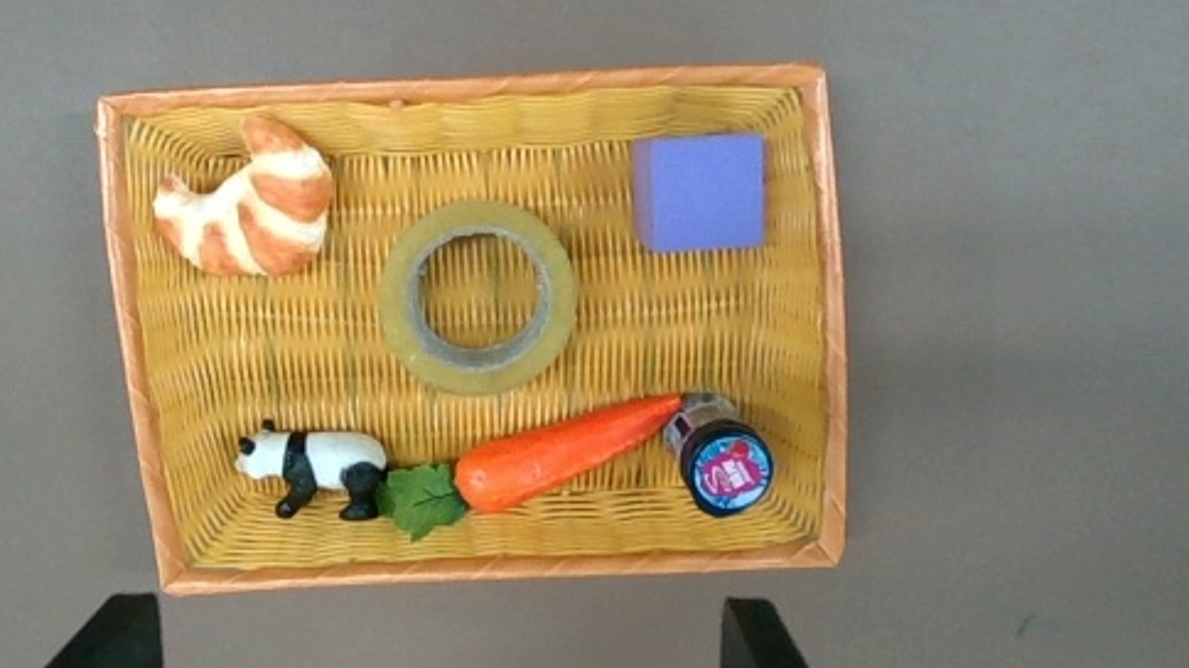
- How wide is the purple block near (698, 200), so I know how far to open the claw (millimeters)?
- roughly 69 millimeters
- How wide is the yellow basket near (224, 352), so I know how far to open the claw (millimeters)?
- roughly 279 millimeters
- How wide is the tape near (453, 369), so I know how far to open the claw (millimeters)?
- roughly 109 millimeters
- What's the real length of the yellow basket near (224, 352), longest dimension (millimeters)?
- 396 millimeters.
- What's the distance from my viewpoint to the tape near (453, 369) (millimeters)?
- About 541 millimeters.
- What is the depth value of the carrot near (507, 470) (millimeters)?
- About 565 millimeters.
